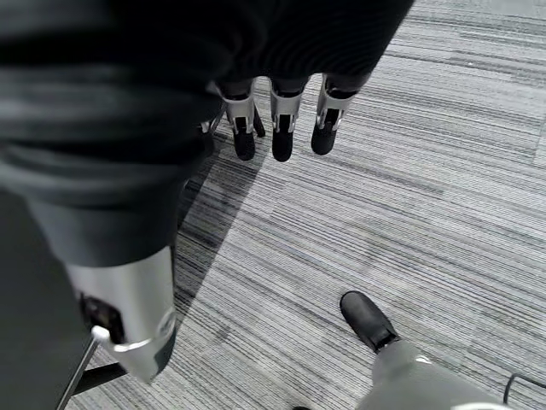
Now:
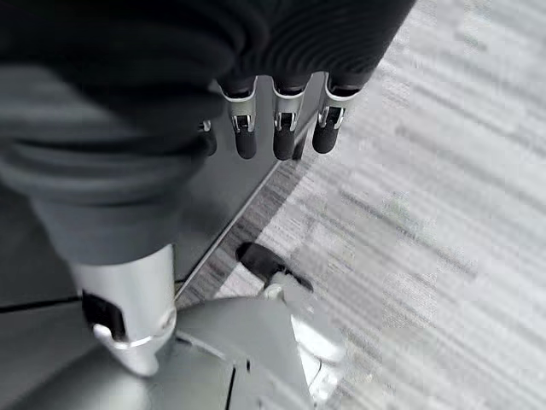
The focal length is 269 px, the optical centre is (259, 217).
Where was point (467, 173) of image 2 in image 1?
[415, 105]
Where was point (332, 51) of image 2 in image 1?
on the gripper
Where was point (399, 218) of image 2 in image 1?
[359, 159]
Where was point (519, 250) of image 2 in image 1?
[481, 158]
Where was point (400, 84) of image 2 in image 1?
hidden
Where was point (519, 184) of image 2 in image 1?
[467, 100]
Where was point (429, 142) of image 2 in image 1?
[373, 88]
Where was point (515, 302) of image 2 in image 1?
[490, 206]
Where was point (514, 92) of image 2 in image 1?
[445, 24]
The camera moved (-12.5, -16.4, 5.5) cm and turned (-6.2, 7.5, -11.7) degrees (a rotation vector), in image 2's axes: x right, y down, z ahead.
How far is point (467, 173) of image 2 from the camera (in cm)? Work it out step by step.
Same point in image 1: (415, 105)
Lens distortion: small
With the camera's turn undone = (415, 105) rotated by (6.2, -7.5, 11.7) degrees = (398, 109)
Disparity in x = 398 - 467 = -69 px
Pixels from centre = 398 - 259 = 139 px
Depth = (focal length · move right - pixels from centre · move ahead) / disparity = (269 · (-12.5) - 139 · 5.5) / (-69) = (-3362.5 - 764.5) / (-69) = -4127 / (-69) = 59.8 cm
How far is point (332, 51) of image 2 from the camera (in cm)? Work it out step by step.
Same point in image 1: it moves with the camera, so can't triangulate
Depth by eye ≈ 8.9 cm
